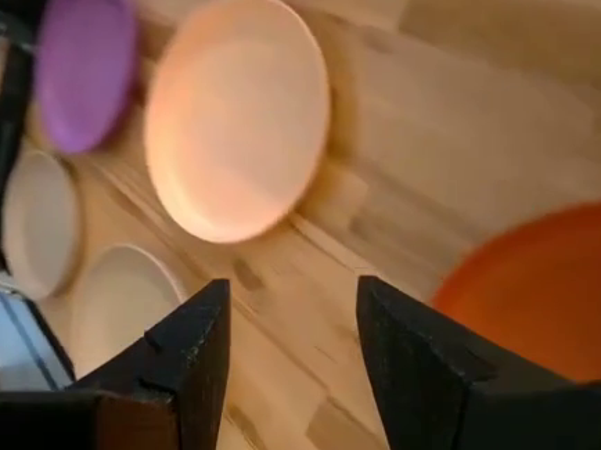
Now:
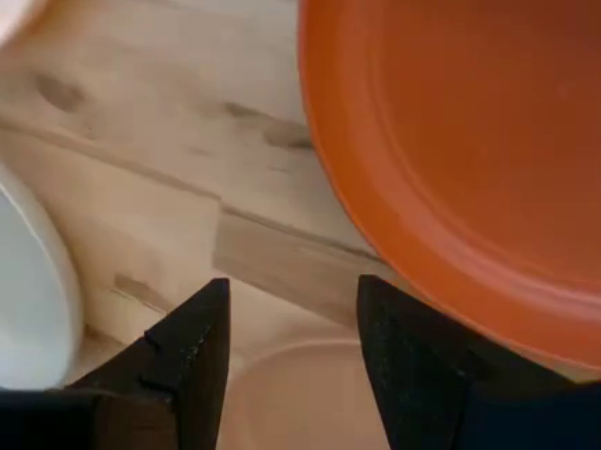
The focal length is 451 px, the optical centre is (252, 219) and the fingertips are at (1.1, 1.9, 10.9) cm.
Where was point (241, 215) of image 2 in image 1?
[340, 403]
